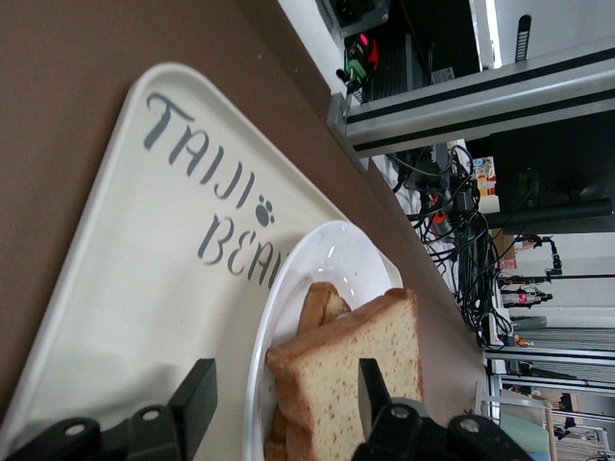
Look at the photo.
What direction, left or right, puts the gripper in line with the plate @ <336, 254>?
right
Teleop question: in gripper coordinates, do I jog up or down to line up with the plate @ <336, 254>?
up
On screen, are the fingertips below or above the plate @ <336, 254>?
below
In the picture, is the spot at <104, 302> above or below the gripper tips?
above
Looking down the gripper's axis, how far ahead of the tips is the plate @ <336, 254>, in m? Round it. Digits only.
0.12
